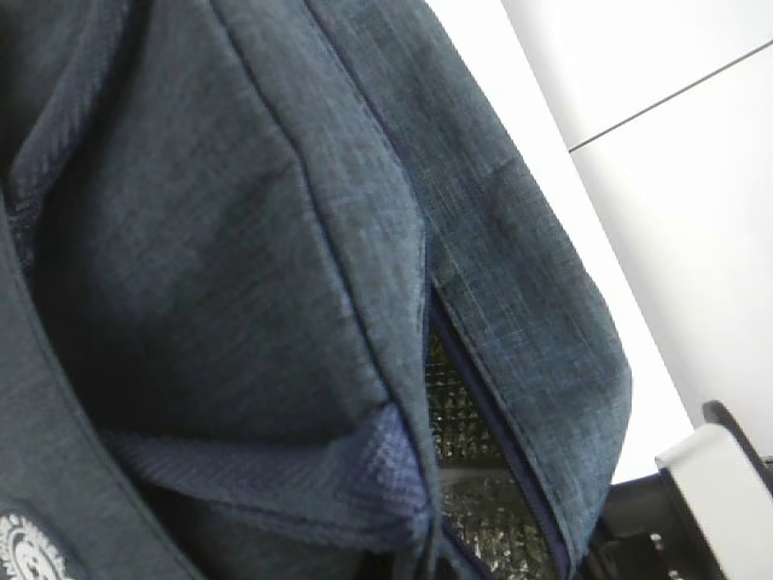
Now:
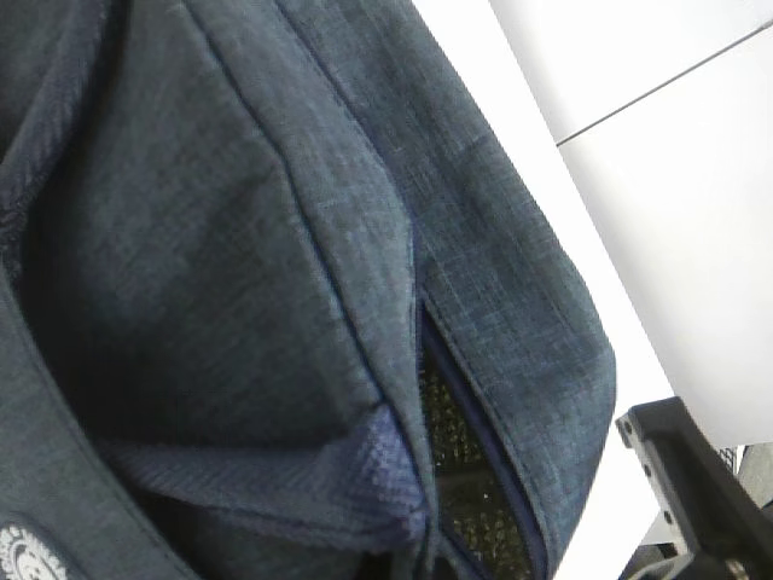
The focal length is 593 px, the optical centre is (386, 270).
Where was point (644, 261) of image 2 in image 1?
[654, 269]
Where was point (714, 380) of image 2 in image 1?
[722, 390]
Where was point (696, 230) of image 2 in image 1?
[707, 239]
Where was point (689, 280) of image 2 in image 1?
[699, 290]
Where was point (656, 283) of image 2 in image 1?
[666, 291]
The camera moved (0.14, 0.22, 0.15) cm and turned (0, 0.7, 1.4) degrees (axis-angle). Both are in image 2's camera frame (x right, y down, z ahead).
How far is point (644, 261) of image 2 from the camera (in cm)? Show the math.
Match in image 1: (654, 269)
Lens distortion: small
Corrected for the turn = (654, 269) rotated by (0, -0.7, -1.4) degrees = (645, 263)
Disparity in y = 263 − 261 = 2 px, too small to triangulate
Depth ≈ 61.4 cm
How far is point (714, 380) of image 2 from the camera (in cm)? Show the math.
Match in image 1: (722, 390)
Lens distortion: small
Corrected for the turn = (722, 390) rotated by (0, -0.7, -1.4) degrees = (715, 381)
Disparity in x = 715 − 714 = 1 px, too small to triangulate
Depth ≈ 62.5 cm
